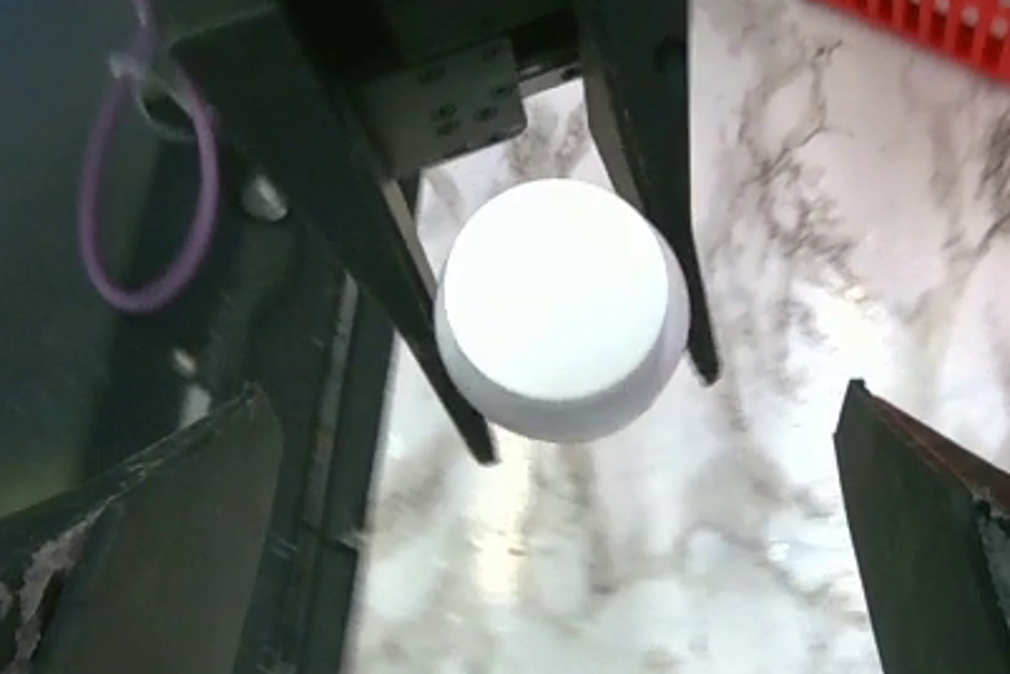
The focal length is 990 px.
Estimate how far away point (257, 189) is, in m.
0.536
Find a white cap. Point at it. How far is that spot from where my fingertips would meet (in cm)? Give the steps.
Where the fingertips would meet: at (554, 425), depth ~ 14.9 cm
White cap: at (564, 300), depth ~ 16.8 cm
Forward = object depth - fingertip depth = 16.8 - 14.9 = 1.9 cm
Right of the fingertips ~ 0.1 cm
Down from the fingertips ~ -1.9 cm
Straight-line distance = sqrt(forward**2 + right**2 + down**2) = sqrt(1.9**2 + 0.1**2 + (-1.9)**2) = 2.7 cm
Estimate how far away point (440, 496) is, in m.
0.466
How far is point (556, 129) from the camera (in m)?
0.532
